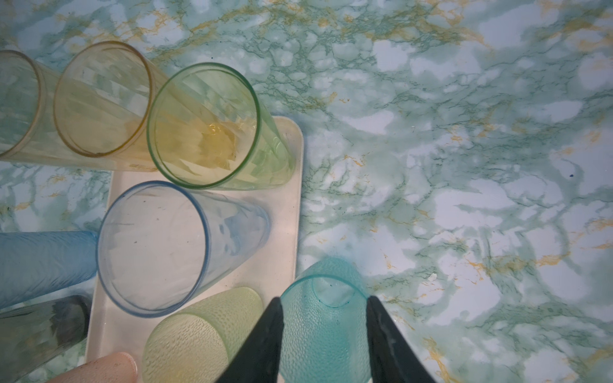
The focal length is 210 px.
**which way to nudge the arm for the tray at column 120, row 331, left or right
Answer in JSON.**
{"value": "left"}

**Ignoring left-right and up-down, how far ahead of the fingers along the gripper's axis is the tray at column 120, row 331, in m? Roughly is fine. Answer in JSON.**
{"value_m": 0.11}

